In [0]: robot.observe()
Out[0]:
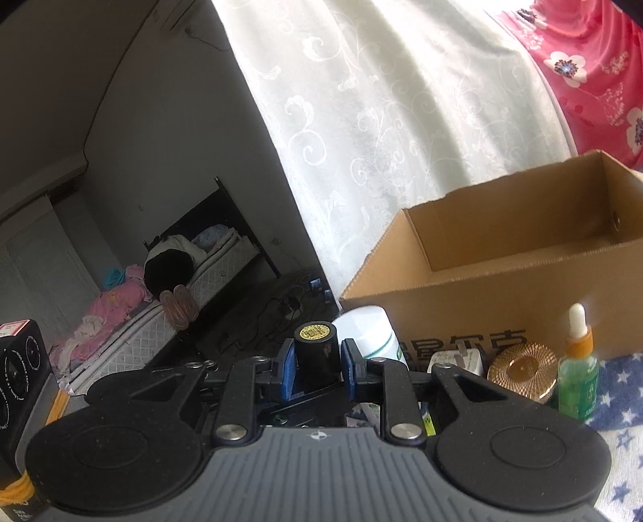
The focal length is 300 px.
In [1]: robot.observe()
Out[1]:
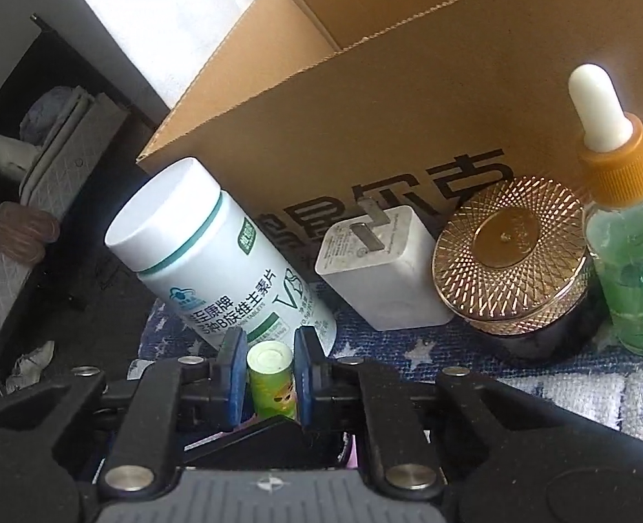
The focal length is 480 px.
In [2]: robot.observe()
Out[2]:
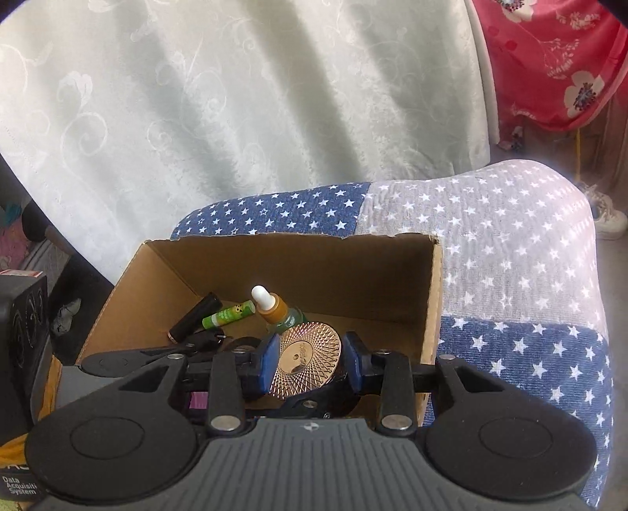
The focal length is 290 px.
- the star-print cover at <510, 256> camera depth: 246mm
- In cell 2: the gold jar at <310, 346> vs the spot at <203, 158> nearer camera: The gold jar at <310, 346>
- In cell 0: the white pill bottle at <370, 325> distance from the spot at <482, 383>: 144mm
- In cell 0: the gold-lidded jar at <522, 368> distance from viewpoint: 172mm
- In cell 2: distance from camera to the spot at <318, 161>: 869mm
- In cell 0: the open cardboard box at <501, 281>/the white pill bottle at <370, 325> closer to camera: The open cardboard box
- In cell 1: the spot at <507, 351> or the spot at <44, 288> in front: The spot at <507, 351>
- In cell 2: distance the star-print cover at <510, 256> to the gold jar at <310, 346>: 229mm
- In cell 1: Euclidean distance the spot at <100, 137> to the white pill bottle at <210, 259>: 2085mm
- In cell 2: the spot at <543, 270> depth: 221mm
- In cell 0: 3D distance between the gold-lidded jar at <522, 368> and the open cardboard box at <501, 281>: 68mm
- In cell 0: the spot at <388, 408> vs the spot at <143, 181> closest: The spot at <388, 408>
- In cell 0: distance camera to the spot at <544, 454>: 40mm
